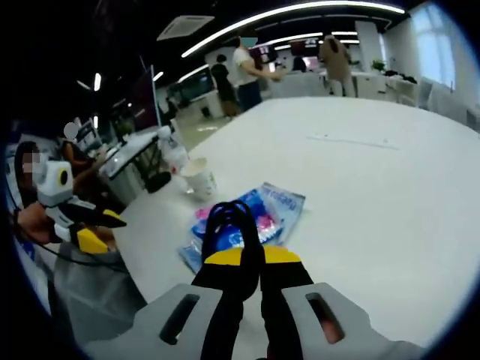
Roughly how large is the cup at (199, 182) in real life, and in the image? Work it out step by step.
Real size ≈ 9.5 cm
Endpoints: (190, 160), (206, 199)
Size in the image = √((206 - 190)² + (199 - 160)²) = 42 px
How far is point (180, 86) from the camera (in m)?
3.964
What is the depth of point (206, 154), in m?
0.559
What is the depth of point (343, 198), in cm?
24.7
